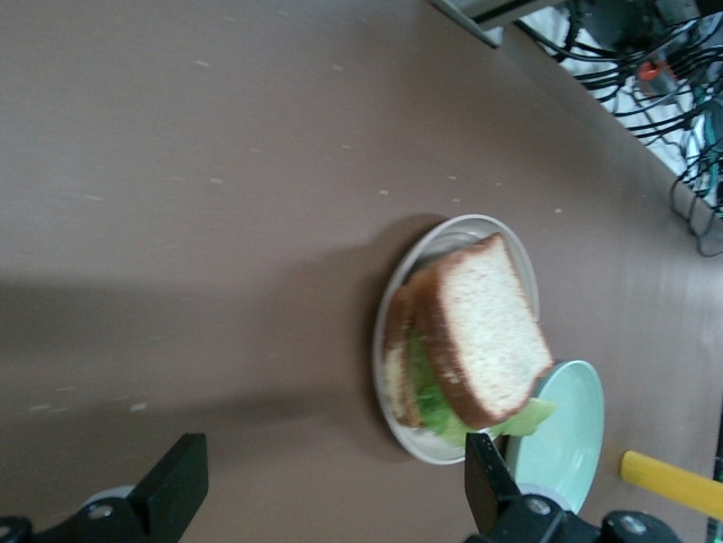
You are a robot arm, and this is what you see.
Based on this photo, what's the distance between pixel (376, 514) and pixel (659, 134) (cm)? 64.5 centimeters
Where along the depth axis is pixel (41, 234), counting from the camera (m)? 0.185 meters
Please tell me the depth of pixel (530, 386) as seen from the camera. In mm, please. 302 millimeters
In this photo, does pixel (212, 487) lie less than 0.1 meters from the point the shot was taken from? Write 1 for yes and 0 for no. 0
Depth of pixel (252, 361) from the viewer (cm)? 25.3 centimeters
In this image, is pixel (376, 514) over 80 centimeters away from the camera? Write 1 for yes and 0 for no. 0
